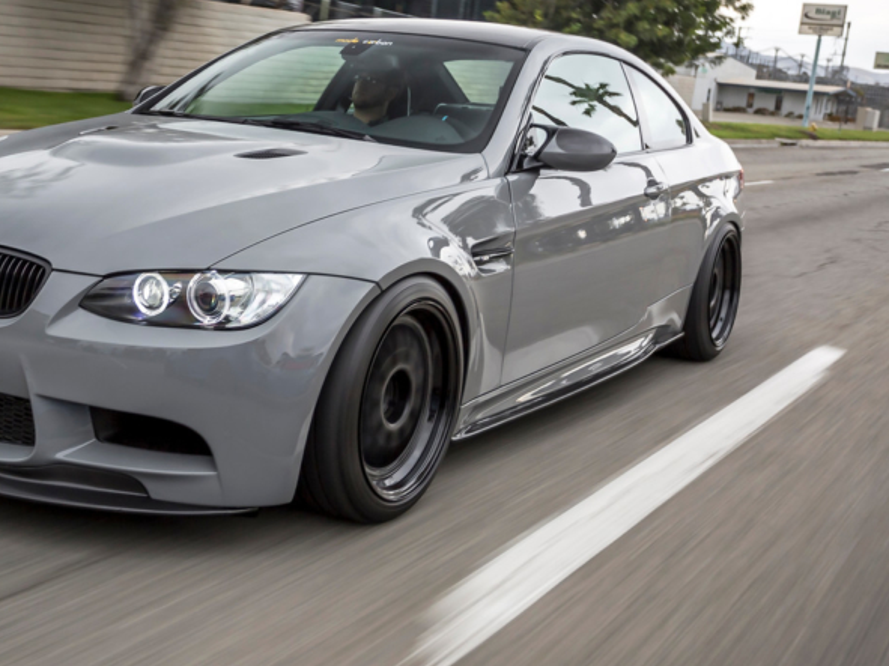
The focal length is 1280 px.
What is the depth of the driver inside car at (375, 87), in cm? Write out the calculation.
Edges: (374, 49), (374, 125)
Real size ≈ 27.9 cm
Apparent size = 125 - 49 = 76 px
Distance from the camera = focal length · real size / apparent size = 1280 · 27.9 / 76 = 469.9 cm
